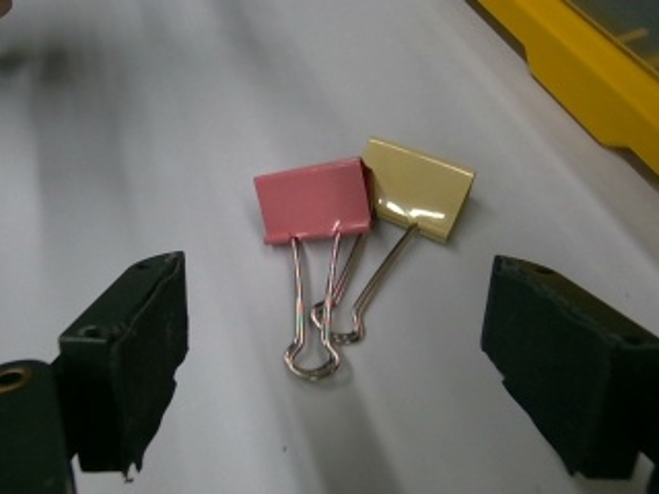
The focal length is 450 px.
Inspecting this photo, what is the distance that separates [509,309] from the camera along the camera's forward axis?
94 mm

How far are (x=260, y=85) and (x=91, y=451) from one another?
19.2 cm

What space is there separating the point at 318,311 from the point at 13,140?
0.605 feet

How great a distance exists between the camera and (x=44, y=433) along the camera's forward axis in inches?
1.97

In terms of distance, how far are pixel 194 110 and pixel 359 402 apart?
157 millimetres

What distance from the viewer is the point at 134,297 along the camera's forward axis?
74mm

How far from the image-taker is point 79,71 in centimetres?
23.8

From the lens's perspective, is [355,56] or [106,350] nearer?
[106,350]

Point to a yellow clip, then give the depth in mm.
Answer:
(421, 188), 166 mm

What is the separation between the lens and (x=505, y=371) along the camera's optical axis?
95 mm

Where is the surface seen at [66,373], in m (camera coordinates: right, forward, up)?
(-0.039, 0.063, -0.019)

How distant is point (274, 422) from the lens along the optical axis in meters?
0.145

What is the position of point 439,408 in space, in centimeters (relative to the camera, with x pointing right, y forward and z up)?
(3.5, 14.5, -5.1)

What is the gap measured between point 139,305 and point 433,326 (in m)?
0.110

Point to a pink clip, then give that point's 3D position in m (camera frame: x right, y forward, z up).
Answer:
[316,198], at (-0.005, 0.160, 0.017)

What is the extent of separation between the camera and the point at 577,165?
0.612 ft

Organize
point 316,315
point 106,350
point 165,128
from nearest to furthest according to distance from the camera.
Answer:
point 106,350 → point 316,315 → point 165,128

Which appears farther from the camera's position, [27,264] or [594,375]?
[27,264]

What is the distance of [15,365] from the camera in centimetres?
6.1
